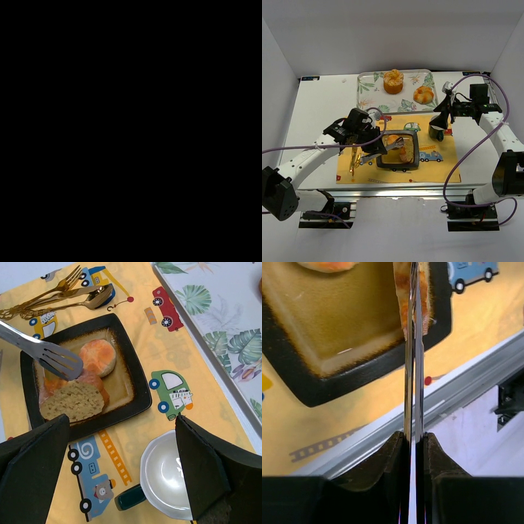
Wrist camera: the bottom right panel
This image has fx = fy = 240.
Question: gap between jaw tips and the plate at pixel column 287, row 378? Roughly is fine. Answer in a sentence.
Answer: From the end effector fingertips to the plate at pixel column 287, row 378 it is 13 cm.

